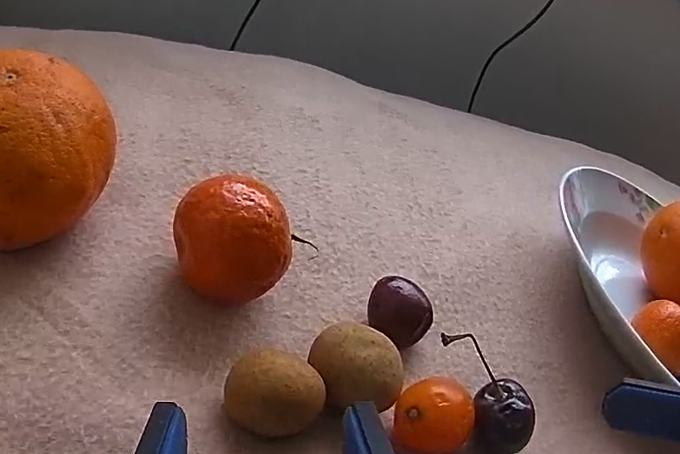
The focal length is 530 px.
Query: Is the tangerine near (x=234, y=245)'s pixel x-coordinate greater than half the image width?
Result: No
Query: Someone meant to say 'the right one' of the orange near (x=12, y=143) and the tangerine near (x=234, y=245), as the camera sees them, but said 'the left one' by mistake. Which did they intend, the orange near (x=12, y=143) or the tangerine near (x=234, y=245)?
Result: The tangerine
